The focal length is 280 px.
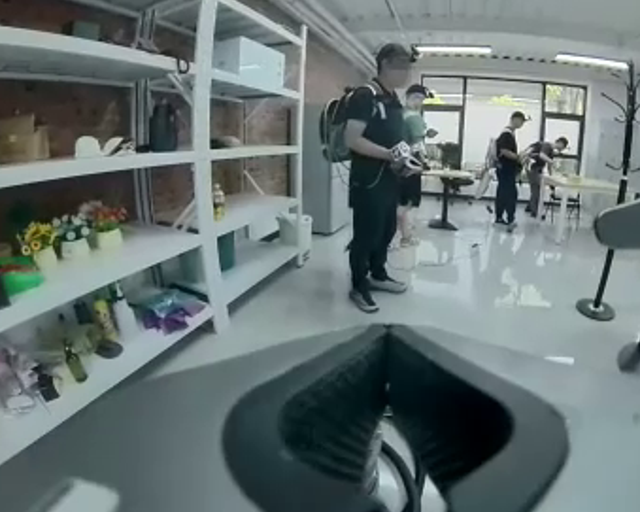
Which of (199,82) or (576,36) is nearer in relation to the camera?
(199,82)

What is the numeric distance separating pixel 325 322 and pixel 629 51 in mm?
5015

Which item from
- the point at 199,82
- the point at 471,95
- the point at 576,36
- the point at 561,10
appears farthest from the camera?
the point at 471,95

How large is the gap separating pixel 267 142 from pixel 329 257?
51.68 inches

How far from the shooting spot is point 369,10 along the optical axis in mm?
2833

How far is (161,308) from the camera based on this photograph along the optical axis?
1428 mm

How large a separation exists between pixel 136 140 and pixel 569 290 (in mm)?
3211

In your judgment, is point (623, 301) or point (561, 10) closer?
point (623, 301)

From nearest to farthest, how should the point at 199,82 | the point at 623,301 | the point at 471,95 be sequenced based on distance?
the point at 199,82 < the point at 623,301 < the point at 471,95

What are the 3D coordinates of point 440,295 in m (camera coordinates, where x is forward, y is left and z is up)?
(1.953, -0.854, -0.311)

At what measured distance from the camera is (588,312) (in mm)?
1422

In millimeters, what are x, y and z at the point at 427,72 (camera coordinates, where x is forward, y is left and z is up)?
(4546, -1994, 3586)

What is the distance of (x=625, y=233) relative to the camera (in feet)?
0.314

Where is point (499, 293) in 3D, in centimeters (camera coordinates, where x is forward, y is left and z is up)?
(188.3, -131.5, -33.4)

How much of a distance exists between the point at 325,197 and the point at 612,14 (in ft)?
13.589

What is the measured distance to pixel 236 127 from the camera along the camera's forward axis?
232.5 centimetres

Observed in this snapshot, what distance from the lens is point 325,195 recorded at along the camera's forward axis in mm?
3074

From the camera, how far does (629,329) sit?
1.184 m

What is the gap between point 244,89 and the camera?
67.27 inches

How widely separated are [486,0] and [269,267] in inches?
143.31

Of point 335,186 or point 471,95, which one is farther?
point 471,95

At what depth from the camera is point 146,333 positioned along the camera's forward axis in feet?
4.539

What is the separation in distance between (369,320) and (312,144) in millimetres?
1987
